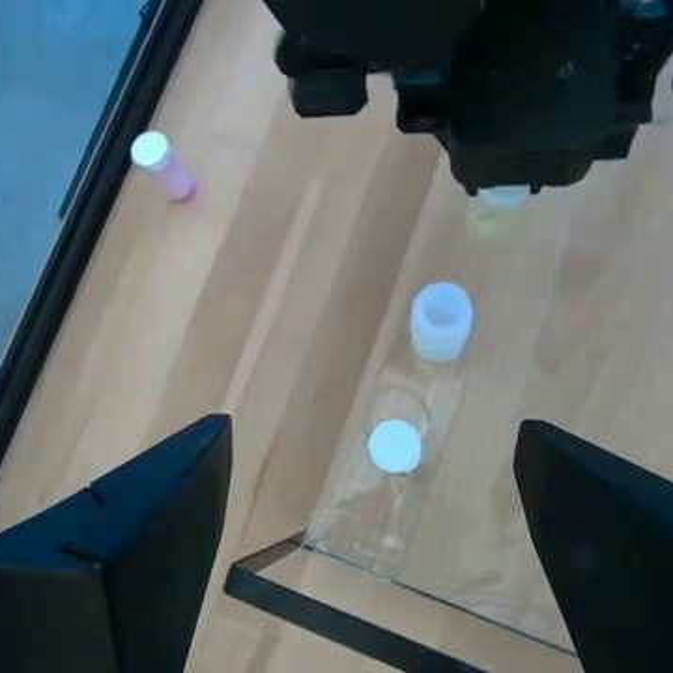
Split the photo with one vertical cut so the pink bottle near (163, 167) and the white bottle near (440, 320) land in different parts: is the white bottle near (440, 320) in the left or right part? Format: JSON -> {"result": "right"}
Which side of the pink bottle near (163, 167), right or left from the camera's view, is nearer to the white-capped bottle near (395, 449) for a hand to reach in? Format: JSON -> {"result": "right"}
If pixel rows were numbered from the bottom of the photo upward, which of the white-capped bottle near (395, 449) or the white bottle near (440, 320) would sit on a higher-numbered row? Format: JSON -> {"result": "the white bottle"}
